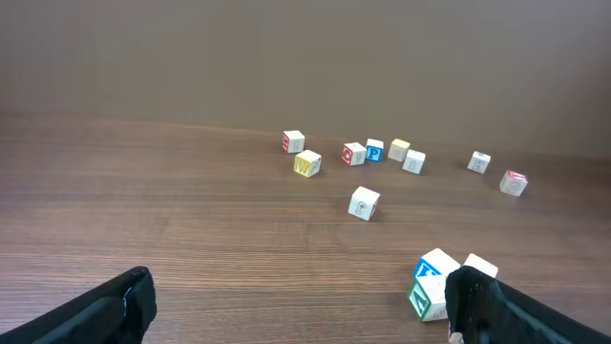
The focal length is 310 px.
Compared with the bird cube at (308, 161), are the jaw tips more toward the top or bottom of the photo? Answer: bottom
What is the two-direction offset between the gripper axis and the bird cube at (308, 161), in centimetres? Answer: right 0.3 centimetres, down 12.0 centimetres
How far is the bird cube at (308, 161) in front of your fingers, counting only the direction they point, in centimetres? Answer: 36.2 centimetres
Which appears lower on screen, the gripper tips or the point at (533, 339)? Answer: the point at (533, 339)
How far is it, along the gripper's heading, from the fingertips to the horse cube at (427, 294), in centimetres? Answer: 13.3 centimetres
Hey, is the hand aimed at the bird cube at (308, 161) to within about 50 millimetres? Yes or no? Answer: no
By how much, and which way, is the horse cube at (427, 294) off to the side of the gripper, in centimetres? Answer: right 11.1 centimetres
